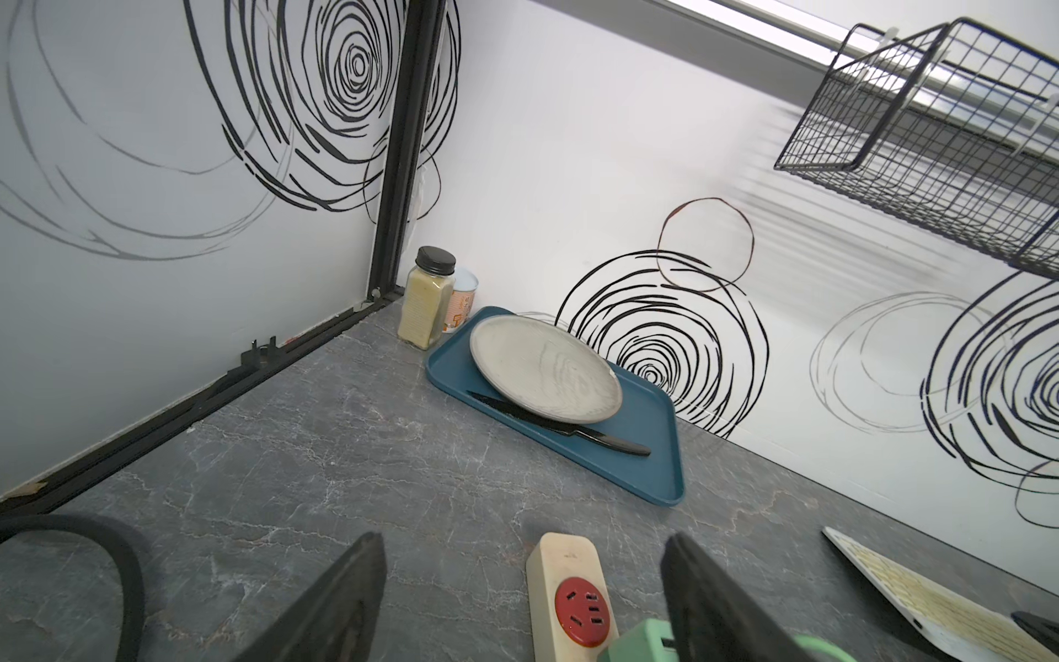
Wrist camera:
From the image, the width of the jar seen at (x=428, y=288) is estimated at 4.9 centimetres.
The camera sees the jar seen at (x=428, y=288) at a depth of 40.4 centimetres.
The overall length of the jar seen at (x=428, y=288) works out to 10.9 centimetres.
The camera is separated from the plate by 47.4 centimetres.
